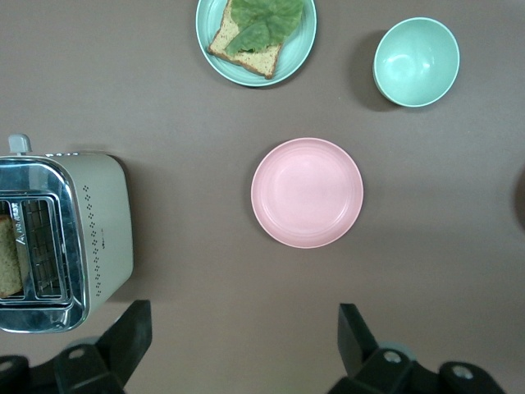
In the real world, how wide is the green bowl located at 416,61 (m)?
0.131m
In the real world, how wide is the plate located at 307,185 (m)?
0.200m
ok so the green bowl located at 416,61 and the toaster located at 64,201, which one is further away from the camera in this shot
The green bowl
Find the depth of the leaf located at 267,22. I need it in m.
0.509m
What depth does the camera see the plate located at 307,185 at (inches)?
23.0in
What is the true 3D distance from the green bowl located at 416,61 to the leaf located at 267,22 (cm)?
25.8cm
